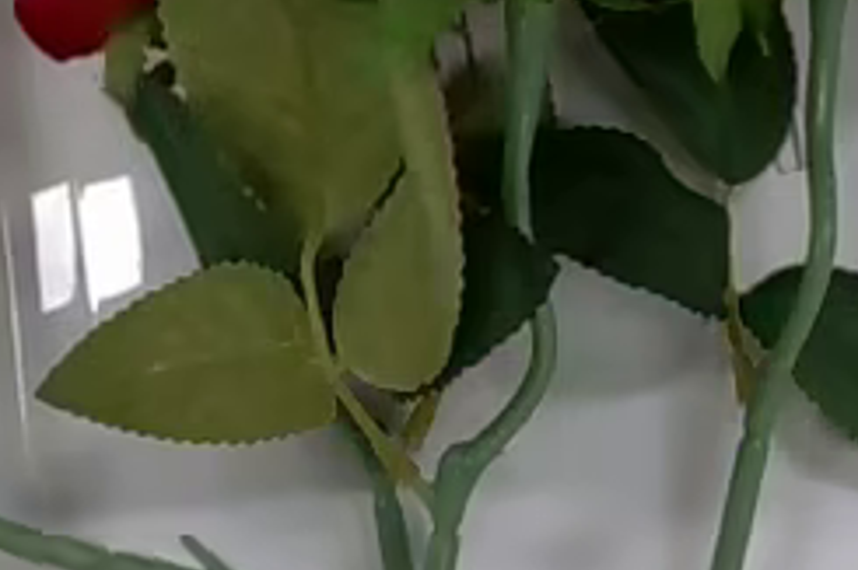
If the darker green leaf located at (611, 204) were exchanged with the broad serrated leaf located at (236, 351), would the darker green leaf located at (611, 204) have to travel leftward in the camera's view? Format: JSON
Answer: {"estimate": "yes"}
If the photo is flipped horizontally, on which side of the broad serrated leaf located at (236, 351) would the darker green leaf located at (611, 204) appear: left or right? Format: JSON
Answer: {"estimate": "left"}
